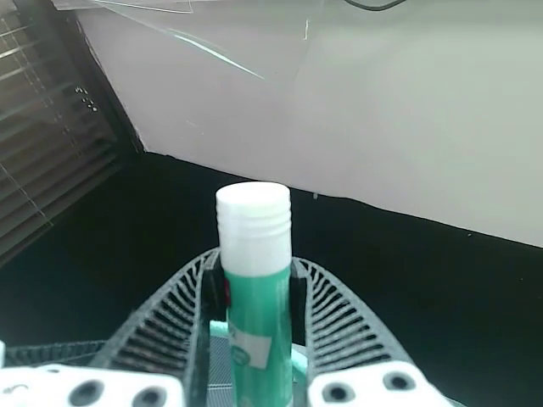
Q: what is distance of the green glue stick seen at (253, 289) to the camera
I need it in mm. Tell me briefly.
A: Looking through the camera, the green glue stick seen at (253, 289) is about 119 mm away.
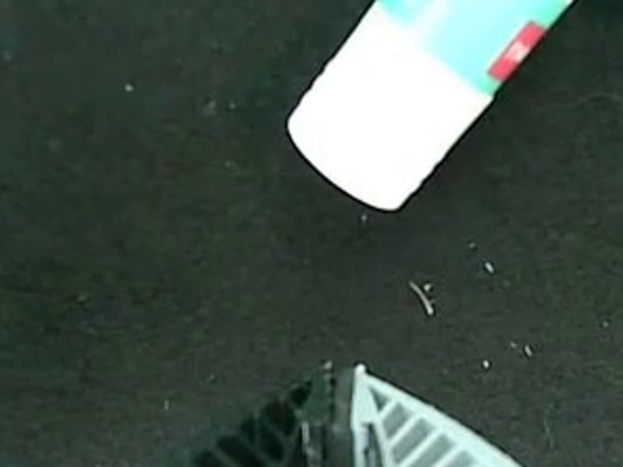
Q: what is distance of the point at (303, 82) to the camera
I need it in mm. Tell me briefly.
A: Looking through the camera, the point at (303, 82) is about 150 mm away.
